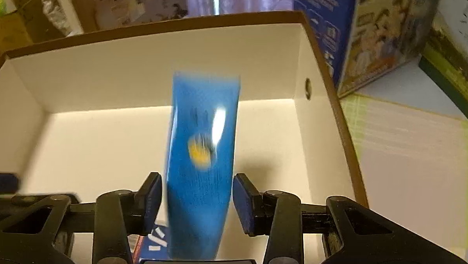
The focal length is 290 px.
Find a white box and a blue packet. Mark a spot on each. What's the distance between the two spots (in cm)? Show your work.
White box: at (73, 113), depth ≈ 36.9 cm
Blue packet: at (199, 175), depth ≈ 14.1 cm
Offset across the image ≈ 17.1 cm
Depth offset = 36.9 - 14.1 = 22.8 cm
Distance = √(offset across the image² + depth offset²) = √(17.1² + 22.8²) = 28.5 cm
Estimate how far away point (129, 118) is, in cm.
34.8
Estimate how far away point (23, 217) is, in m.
0.072
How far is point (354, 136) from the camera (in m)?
0.285
